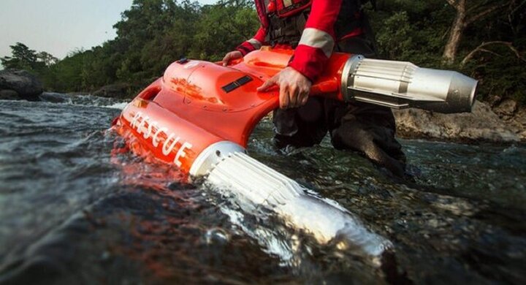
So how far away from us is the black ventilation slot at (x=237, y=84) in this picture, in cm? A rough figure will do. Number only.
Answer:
117
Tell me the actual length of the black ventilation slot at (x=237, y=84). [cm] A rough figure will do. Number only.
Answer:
9
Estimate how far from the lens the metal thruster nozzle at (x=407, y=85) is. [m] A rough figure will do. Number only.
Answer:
1.02
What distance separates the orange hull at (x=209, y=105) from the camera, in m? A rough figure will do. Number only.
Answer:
1.12
